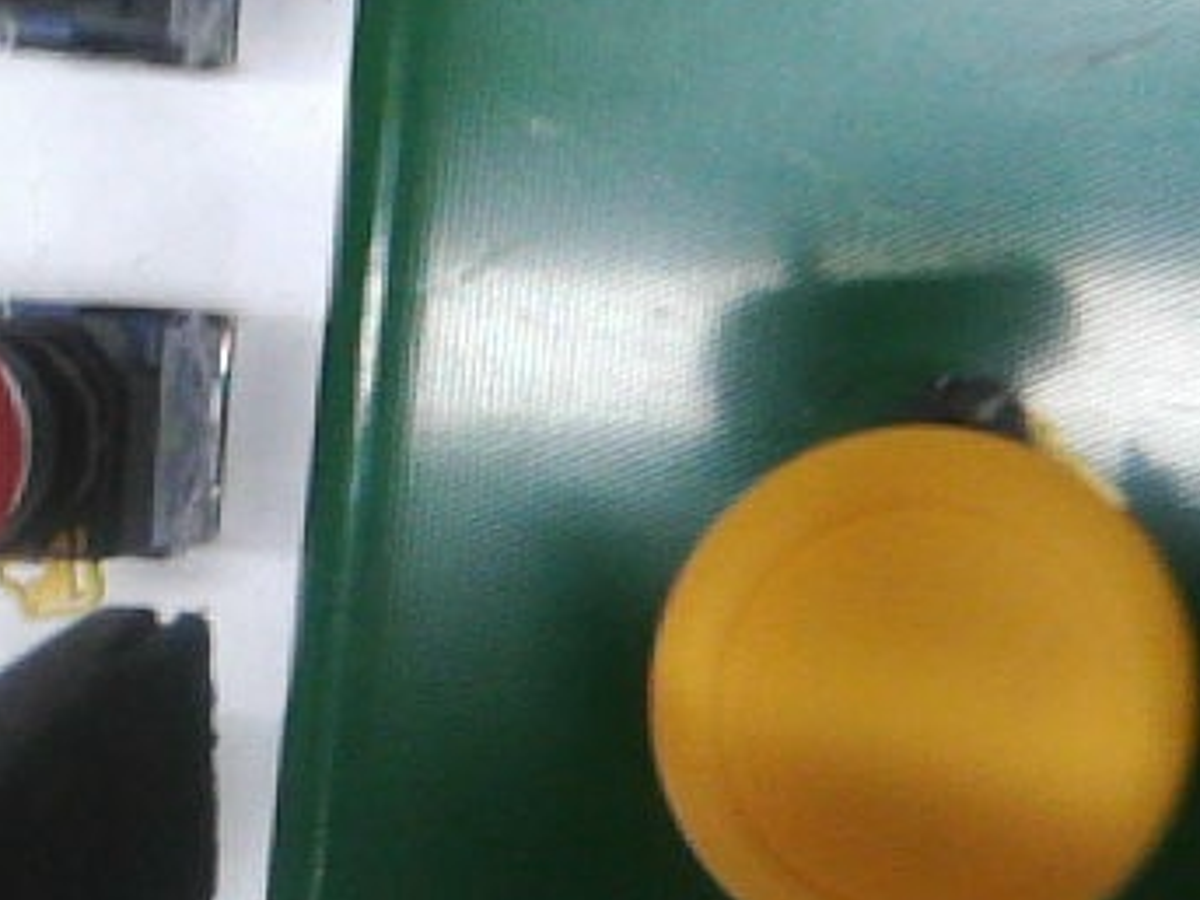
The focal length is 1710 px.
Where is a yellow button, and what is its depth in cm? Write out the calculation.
Location: (925, 695)
Edge pixels: (652, 698), (1194, 698)
Apparent span = 1194 − 652 = 542 px
Real span ≈ 3.9 cm
Depth = focal length × real span ÷ apparent span = 1710 × 3.9 ÷ 542 = 12.3 cm
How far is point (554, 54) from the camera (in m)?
0.194
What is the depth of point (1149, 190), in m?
0.189
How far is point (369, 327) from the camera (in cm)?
19.8
